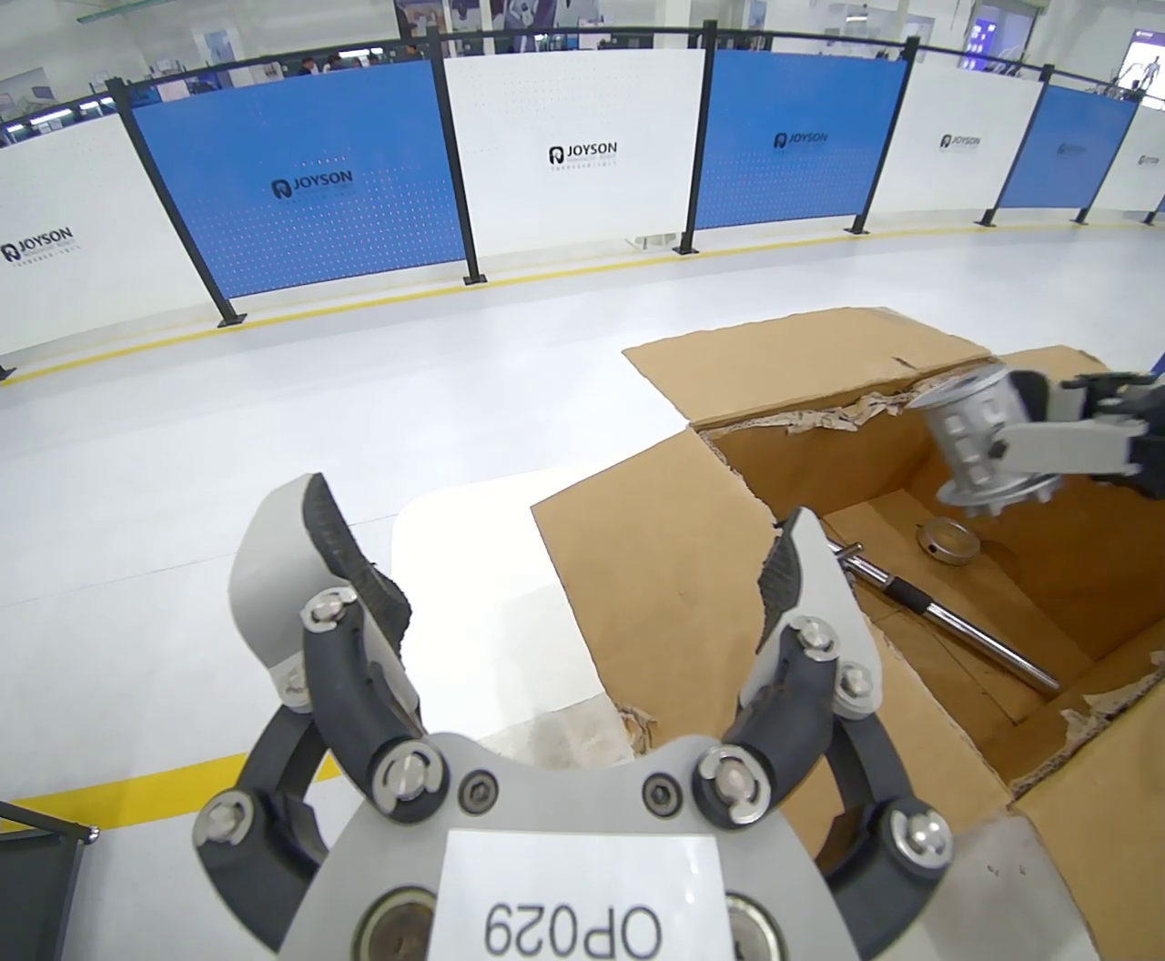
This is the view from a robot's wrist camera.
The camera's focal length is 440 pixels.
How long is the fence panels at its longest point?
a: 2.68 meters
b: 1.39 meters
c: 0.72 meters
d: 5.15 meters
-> b
